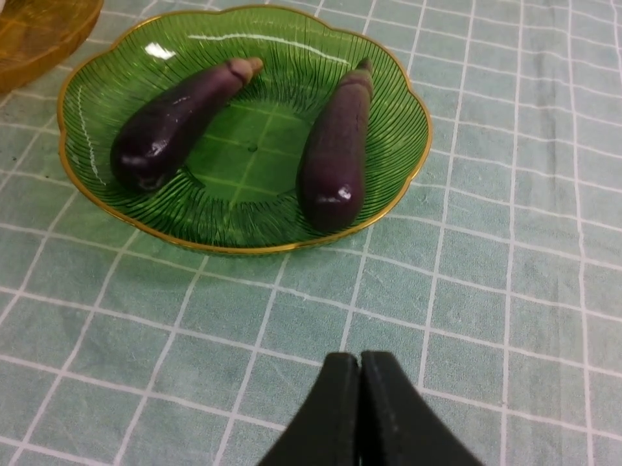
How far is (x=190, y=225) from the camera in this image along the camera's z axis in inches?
15.22

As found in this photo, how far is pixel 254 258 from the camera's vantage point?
1.231 ft

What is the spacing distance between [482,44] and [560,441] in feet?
1.229

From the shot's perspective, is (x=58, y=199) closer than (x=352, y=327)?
No

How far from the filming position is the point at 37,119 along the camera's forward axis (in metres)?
0.435

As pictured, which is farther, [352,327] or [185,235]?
[185,235]

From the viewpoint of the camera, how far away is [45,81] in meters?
0.460

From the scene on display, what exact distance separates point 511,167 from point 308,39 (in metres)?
0.190

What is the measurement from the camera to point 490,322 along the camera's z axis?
356 mm

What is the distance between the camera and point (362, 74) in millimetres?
452

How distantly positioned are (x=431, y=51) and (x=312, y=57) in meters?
0.127

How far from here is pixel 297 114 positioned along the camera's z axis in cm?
46.2

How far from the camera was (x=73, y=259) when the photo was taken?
36.7 cm

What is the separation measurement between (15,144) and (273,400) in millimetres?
259

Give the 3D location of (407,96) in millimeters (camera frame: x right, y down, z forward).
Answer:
(73, -104, 446)

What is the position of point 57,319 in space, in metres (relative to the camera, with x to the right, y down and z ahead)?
(-0.143, 0.049, 0.341)

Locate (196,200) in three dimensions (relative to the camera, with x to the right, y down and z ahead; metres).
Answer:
(-0.077, -0.022, 0.401)

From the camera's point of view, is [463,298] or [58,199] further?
[58,199]

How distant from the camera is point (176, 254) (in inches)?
14.69

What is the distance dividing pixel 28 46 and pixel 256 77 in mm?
187

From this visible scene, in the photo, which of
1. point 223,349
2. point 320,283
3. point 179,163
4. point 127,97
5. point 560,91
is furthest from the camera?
point 560,91

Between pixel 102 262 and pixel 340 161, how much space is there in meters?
0.159

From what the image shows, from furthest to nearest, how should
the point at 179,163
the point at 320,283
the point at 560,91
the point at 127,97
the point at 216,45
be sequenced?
the point at 560,91
the point at 216,45
the point at 127,97
the point at 179,163
the point at 320,283
